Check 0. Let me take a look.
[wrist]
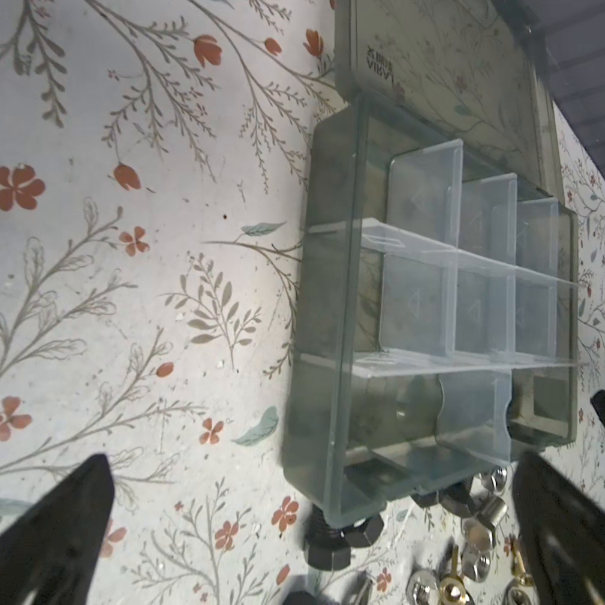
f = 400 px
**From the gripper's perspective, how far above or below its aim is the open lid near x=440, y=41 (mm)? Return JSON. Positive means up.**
{"up_mm": 79}

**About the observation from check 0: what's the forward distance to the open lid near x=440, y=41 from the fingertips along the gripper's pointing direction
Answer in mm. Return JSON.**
{"result_mm": 310}

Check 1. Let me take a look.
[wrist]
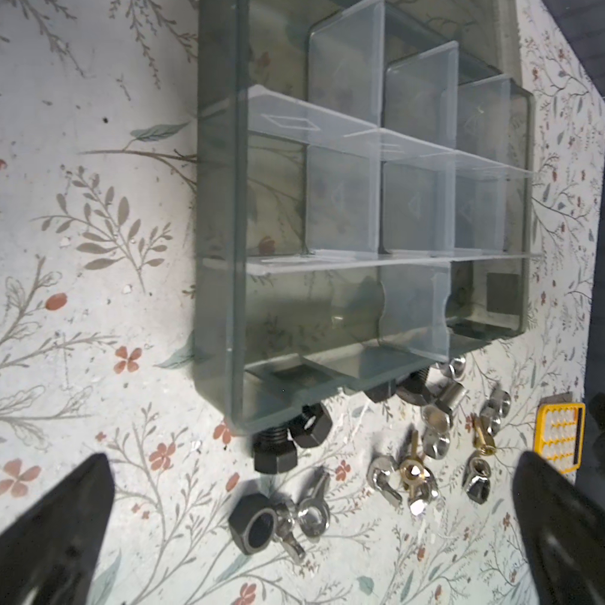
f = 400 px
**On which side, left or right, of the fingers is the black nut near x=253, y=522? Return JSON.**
{"result": "left"}

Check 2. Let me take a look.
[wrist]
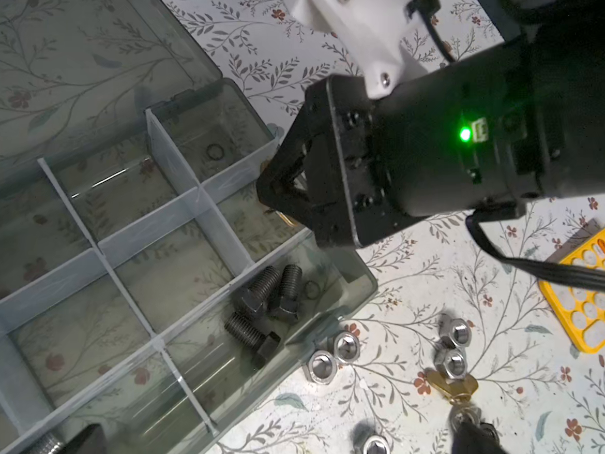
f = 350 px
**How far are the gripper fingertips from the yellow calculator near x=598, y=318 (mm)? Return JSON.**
{"result_mm": 428}

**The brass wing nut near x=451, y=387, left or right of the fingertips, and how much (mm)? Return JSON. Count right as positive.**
{"right_mm": 148}

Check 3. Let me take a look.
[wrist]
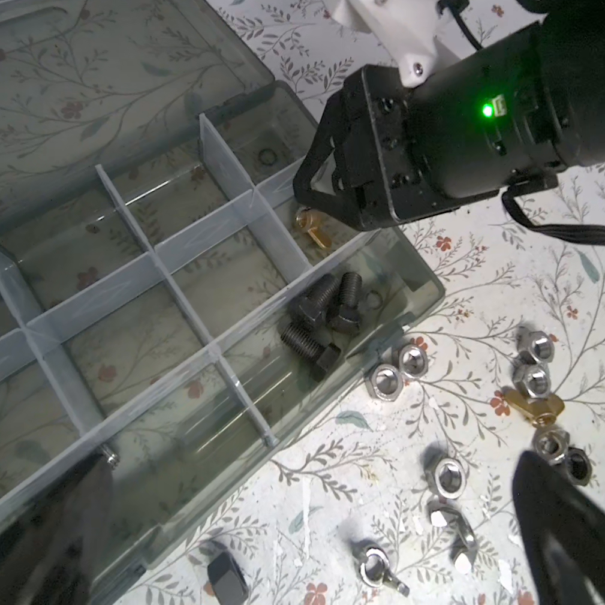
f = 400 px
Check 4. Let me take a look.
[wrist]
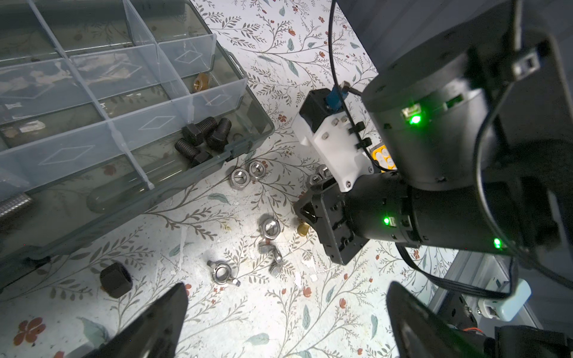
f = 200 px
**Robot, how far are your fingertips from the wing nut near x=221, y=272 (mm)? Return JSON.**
{"result_mm": 153}

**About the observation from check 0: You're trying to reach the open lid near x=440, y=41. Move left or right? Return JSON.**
{"result": "right"}

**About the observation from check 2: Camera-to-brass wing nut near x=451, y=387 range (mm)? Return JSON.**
{"result_mm": 295}

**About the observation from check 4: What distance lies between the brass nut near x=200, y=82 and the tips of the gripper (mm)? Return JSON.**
{"result_mm": 260}

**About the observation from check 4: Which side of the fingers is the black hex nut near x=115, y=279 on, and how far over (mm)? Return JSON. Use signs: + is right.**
{"right_mm": -141}

